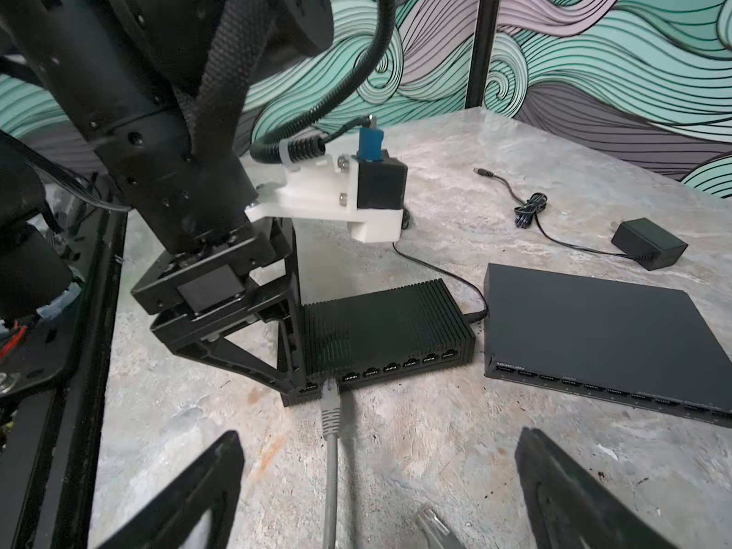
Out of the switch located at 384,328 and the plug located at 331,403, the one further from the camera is the switch.
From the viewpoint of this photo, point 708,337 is 21.9 cm away.
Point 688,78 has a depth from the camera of 40.9 cm.
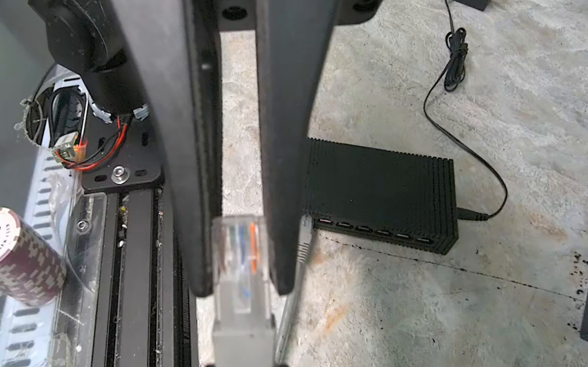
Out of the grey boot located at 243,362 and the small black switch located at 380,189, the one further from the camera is the small black switch.
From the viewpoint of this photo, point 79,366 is 25.2 cm away.
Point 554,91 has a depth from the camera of 40.5 cm.
